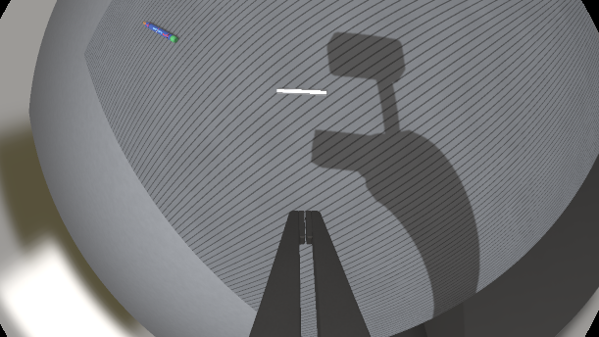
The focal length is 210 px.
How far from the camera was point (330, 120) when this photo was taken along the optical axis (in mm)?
195

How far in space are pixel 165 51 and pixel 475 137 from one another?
0.387 meters

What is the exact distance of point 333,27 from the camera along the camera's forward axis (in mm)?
168

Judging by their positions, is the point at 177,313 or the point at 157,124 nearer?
the point at 157,124

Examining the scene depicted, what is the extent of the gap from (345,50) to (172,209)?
302mm

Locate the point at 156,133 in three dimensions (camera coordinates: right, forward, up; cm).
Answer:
(-19.3, 23.1, 4.8)

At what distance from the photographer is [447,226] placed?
204 millimetres

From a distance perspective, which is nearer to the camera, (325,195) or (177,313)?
(325,195)

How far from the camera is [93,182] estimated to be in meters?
1.260

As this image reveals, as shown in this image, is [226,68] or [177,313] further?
[177,313]

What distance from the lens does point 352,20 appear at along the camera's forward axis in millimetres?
162

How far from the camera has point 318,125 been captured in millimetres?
198

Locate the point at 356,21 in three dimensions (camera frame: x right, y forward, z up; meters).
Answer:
(0.056, 0.162, 0.144)

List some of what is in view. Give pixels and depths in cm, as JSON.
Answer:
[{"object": "pen", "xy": [161, 31], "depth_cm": 18.2}]

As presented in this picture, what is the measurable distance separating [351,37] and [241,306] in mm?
1684

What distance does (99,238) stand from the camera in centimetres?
153.7

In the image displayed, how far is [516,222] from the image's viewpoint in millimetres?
183

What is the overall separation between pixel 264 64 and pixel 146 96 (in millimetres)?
177
